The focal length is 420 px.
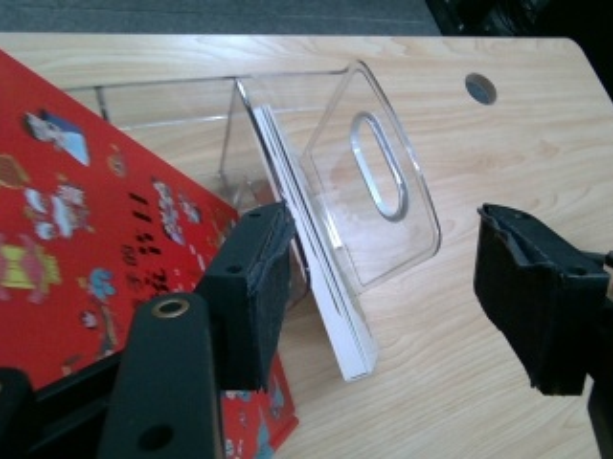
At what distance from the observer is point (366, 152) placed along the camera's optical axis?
0.967 feet

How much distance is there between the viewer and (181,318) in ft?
0.230

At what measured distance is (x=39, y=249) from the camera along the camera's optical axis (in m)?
0.124

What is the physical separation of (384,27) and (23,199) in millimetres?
1692

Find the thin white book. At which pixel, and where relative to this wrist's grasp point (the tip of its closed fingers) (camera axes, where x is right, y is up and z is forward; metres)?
(320,278), offset (-0.011, -0.020, 0.123)

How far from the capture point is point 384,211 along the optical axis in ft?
0.941

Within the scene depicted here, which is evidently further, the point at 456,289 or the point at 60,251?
the point at 456,289

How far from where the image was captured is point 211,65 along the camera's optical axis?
421 millimetres

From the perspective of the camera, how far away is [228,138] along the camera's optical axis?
0.324 meters

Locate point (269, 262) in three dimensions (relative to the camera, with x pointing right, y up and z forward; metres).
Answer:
(-0.007, -0.007, 0.084)

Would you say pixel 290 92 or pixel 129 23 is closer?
pixel 290 92

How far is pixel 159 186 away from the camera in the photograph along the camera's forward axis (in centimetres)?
22.2

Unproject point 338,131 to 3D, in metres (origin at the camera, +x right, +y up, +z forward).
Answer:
(0.025, 0.077, 0.322)

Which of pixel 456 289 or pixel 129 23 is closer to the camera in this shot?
pixel 456 289

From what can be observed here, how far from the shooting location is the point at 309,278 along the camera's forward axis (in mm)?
233

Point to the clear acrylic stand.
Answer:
(372, 182)

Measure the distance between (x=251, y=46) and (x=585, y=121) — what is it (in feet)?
1.545

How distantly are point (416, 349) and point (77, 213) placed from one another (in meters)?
0.303

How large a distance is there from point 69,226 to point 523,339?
0.137 m
